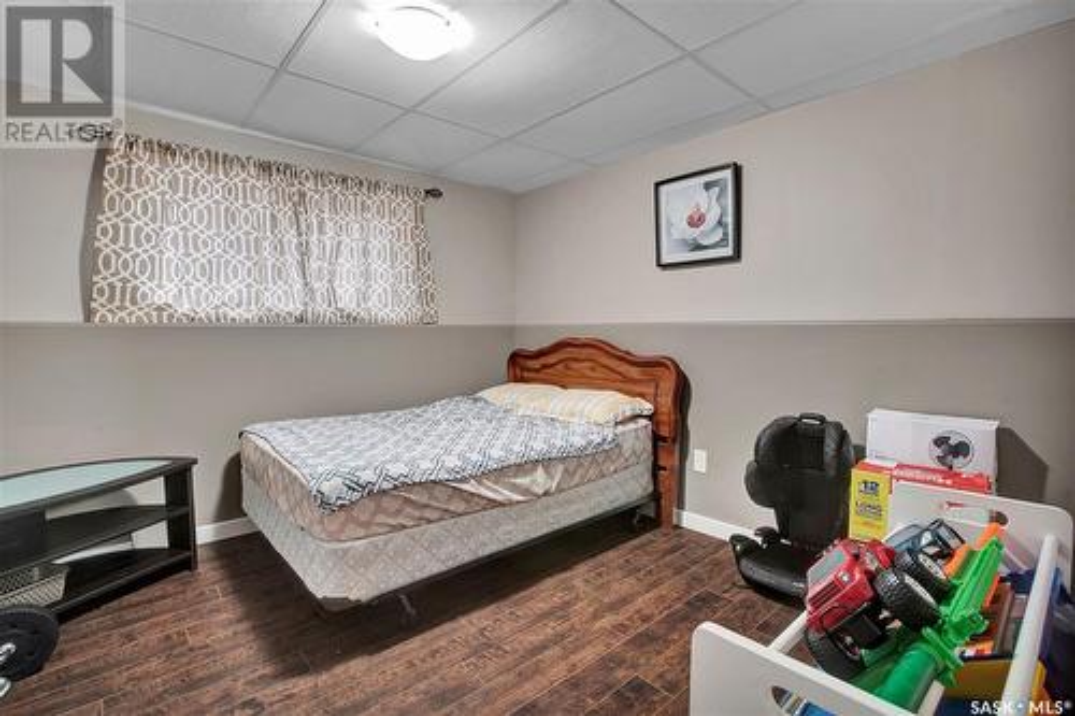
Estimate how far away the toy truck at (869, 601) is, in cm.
91.8
